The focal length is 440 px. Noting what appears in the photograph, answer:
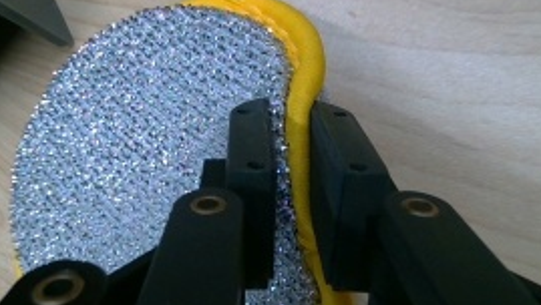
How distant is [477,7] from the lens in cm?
13.8

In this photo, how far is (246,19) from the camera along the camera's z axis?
105 mm

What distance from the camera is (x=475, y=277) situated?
57 millimetres

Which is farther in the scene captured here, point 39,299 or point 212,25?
point 212,25

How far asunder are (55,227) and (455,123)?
11.6 cm

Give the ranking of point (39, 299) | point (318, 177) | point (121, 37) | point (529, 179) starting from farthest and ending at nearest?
point (529, 179) > point (121, 37) > point (318, 177) > point (39, 299)

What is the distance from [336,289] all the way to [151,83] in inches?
2.45

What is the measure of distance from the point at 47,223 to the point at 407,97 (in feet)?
0.358

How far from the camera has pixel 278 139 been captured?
96 mm

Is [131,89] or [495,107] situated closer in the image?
[131,89]

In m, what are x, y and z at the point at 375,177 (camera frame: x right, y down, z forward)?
(0.017, 0.004, 0.074)

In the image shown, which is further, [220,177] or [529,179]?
[529,179]

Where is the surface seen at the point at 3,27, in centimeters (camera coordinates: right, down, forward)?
(-11.4, -5.4, 17.8)

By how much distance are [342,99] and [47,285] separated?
0.107m

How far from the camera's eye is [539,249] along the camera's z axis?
0.125 meters

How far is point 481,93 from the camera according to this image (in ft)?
0.441

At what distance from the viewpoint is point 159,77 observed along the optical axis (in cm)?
10.4

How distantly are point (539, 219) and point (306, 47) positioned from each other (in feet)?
0.273

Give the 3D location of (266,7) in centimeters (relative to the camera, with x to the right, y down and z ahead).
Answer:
(-0.1, -4.0, 11.7)

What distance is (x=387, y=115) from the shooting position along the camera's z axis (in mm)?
139

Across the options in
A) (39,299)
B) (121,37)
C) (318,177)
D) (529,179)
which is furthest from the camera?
(529,179)

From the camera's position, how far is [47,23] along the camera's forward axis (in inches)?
6.18
